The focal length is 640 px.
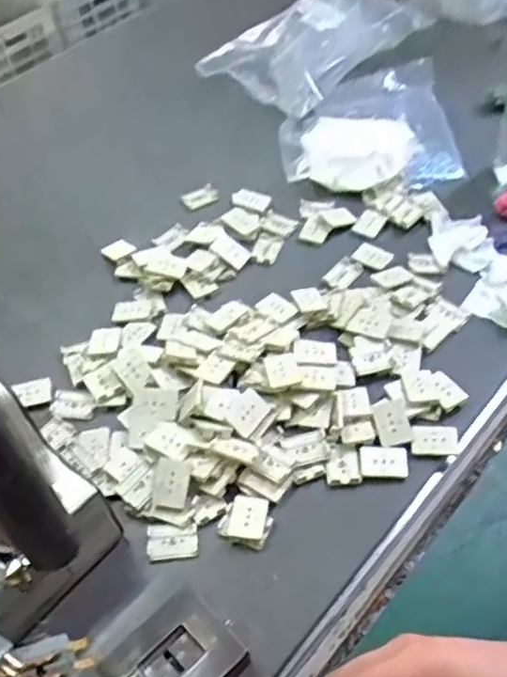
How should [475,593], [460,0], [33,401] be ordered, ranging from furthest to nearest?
1. [460,0]
2. [33,401]
3. [475,593]

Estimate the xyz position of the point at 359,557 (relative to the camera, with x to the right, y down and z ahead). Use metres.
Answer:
(0.083, 0.172, 0.489)

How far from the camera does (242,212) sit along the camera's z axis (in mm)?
694

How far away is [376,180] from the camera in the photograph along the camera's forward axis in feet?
2.31

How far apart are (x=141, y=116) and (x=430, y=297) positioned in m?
0.48

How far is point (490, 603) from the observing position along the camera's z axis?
0.47 metres

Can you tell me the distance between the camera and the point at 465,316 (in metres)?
0.60

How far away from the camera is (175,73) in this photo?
87.2 centimetres

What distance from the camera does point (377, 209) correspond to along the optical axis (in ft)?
2.23

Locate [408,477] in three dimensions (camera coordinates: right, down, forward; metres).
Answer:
(0.128, 0.114, 0.513)

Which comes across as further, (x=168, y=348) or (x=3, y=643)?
(x=168, y=348)

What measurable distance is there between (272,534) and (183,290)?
0.897 ft

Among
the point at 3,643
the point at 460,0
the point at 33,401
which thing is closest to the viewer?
the point at 3,643

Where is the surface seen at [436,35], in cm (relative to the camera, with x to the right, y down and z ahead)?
(23.0, -37.7, 83.9)

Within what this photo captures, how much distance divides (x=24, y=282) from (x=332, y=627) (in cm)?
45.0

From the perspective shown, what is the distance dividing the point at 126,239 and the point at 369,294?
0.27m

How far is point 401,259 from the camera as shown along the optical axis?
2.128 ft

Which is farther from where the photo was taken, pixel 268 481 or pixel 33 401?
pixel 33 401

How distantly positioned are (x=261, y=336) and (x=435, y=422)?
169 mm

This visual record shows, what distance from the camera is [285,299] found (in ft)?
2.01

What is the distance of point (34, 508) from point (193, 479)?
0.18m

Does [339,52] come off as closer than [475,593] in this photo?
No

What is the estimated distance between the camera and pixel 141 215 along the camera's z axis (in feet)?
2.38
